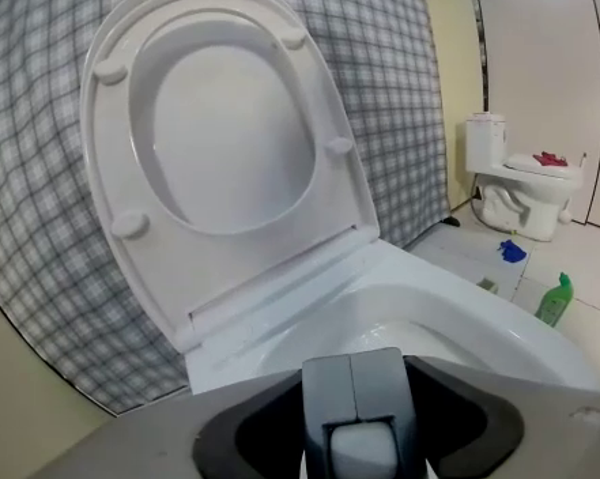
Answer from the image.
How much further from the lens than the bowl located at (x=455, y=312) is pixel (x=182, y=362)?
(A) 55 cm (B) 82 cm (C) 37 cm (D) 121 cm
C
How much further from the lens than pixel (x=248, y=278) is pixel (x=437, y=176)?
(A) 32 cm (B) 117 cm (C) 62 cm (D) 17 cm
C
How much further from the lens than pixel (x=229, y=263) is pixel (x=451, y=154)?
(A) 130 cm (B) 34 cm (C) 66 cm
C
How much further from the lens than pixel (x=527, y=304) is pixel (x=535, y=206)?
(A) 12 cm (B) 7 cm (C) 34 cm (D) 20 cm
D
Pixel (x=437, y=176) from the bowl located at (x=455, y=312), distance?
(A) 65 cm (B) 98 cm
B
